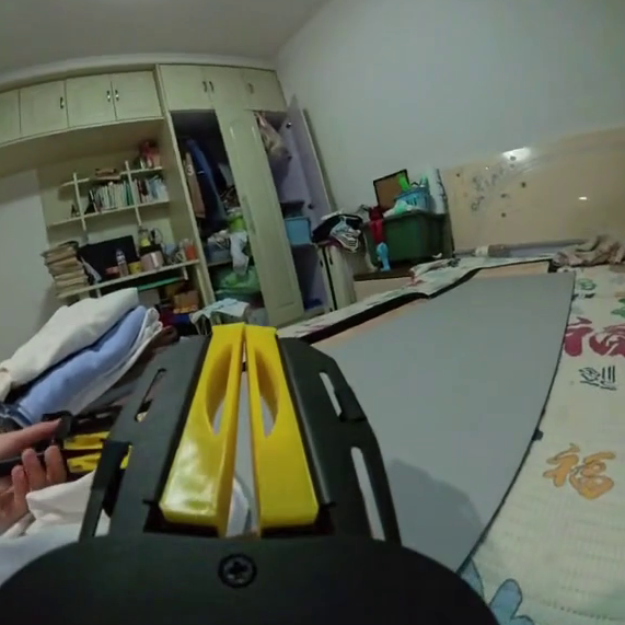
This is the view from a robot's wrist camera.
**Give me the depth of the surface at <78, 238>.
[A] 19.7 ft [B] 11.1 ft**
B

**please estimate depth for the surface at <459, 118>
[A] 17.7 ft [B] 9.4 ft**
B

**Estimate how far from the lens the surface at <244, 177> is.
[A] 13.5 ft [B] 27.3 ft [C] 3.3 ft [D] 6.7 ft**
A

**Estimate the true distance between the surface at <53, 255> and the surface at <243, 116>.
[A] 10.8 ft [B] 21.3 ft**
A

**What's the range from the camera to the surface at <243, 116>?
[A] 13.0 ft [B] 20.1 ft**
A

**If you measured from the camera, would the surface at <336, 216> or the surface at <129, 278> be closer?
[A] the surface at <129, 278> [B] the surface at <336, 216>**
A

**What's the distance from my viewpoint to the surface at <53, 255>?
[A] 15.5 ft [B] 25.1 ft [C] 9.6 ft [D] 40.7 ft**
C

**Please give distance of the surface at <78, 238> from the surface at <129, 278>.
[A] 7.1 ft [B] 3.6 ft**
B

